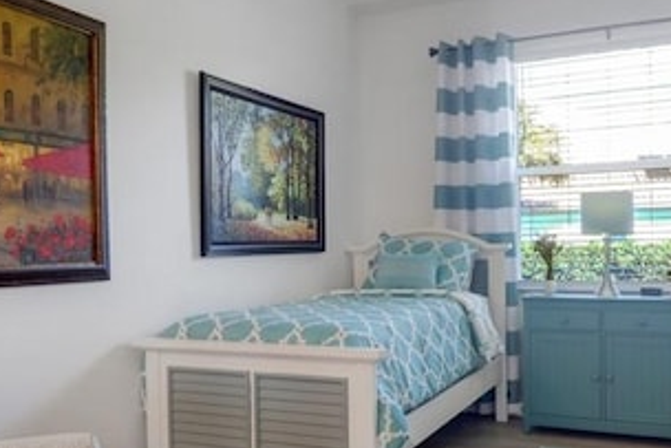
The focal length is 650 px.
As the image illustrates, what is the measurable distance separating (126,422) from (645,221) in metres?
3.09

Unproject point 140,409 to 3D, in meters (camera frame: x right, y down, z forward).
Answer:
(-0.83, 0.81, 2.88)

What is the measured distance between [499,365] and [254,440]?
1.92 m

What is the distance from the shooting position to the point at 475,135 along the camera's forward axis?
4.15m

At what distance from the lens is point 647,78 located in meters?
3.89

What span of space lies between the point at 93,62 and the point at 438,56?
2.28 meters

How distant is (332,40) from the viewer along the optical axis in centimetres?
446

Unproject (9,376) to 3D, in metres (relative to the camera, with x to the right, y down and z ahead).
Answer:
(-1.11, 0.54, 2.37)

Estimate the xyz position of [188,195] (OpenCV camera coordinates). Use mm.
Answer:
(-678, -124, 3234)

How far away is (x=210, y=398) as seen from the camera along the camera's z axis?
2595 mm

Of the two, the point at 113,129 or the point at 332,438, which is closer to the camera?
the point at 332,438

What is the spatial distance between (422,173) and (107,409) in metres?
2.54

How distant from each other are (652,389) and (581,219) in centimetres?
102

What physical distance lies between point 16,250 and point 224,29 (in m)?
1.62

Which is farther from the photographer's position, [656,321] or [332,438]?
[656,321]

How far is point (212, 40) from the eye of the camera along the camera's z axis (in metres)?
3.42

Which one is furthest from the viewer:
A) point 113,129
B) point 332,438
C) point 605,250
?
point 605,250

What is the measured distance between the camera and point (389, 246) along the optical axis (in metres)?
4.12

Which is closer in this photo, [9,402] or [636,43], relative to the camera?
[9,402]

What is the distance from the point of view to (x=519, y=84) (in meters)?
4.30

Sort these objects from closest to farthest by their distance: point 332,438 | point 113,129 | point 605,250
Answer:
point 332,438 < point 113,129 < point 605,250

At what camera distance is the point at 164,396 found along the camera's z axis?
8.85ft

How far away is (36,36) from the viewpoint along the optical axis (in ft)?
8.39
